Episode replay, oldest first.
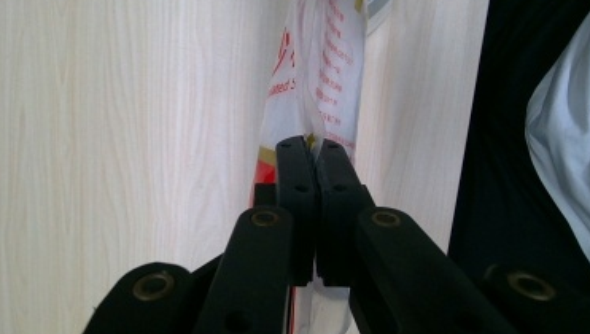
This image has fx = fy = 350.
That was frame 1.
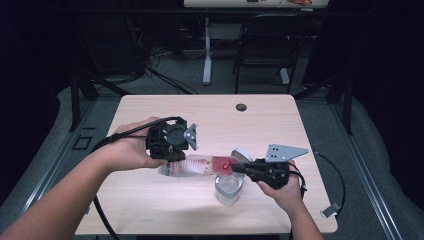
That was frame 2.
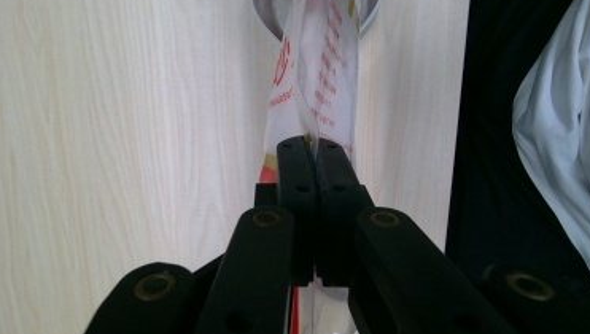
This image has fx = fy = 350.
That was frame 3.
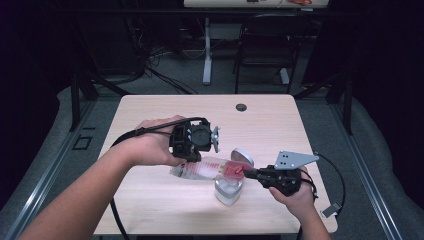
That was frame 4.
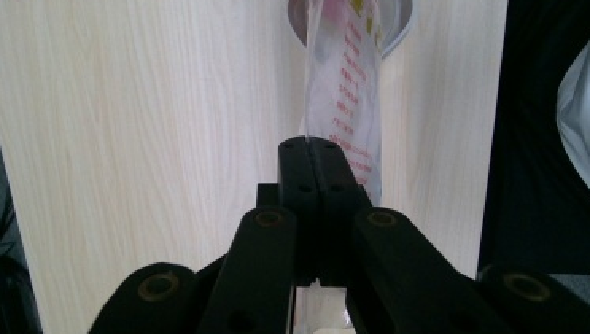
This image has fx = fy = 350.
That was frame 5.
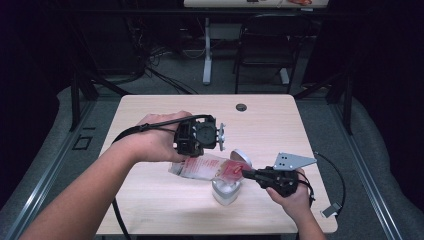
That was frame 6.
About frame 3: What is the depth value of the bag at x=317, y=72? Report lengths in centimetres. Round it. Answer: around 14 centimeters
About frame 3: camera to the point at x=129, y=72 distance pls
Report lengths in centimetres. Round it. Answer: around 35 centimeters
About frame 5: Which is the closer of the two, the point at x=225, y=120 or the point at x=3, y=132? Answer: the point at x=225, y=120
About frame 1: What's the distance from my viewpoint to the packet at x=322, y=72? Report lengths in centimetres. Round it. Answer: around 13 centimeters
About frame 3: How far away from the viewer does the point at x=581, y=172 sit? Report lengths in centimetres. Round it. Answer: around 32 centimeters
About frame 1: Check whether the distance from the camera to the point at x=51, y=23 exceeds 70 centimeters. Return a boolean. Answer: false
